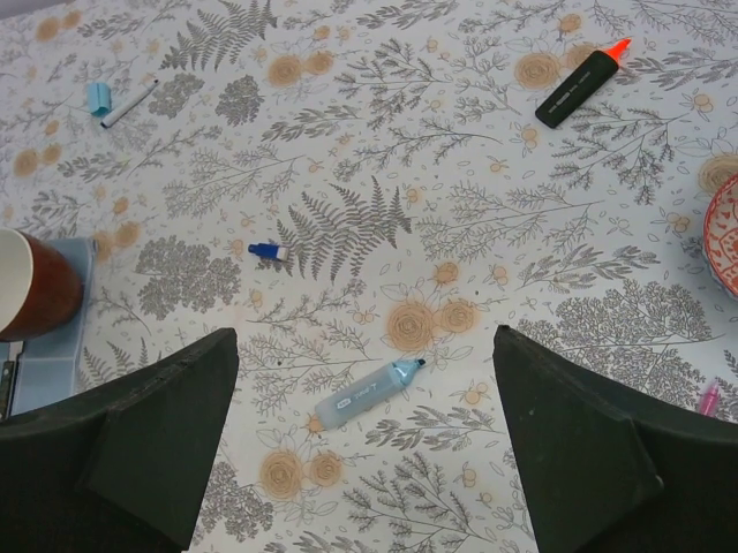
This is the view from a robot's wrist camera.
<question>Judging by the photo, is the orange cap seen at (620, 46) more to the left or more to the right than the light blue pen seen at (360, 396)?</question>
<answer>right</answer>
<question>Is the patterned bowl seen at (718, 207) found to the left or right of the light blue pen seen at (360, 396) in this wrist-cam image?</question>
<answer>right</answer>
<question>Horizontally in the frame, is the pink pen seen at (708, 406) to the right or left of the hand?</question>
<answer>right</answer>
<question>Quick one: in the image, is the orange cap seen at (620, 46) down or up from the pink pen seen at (708, 406)?</question>
<answer>up</answer>
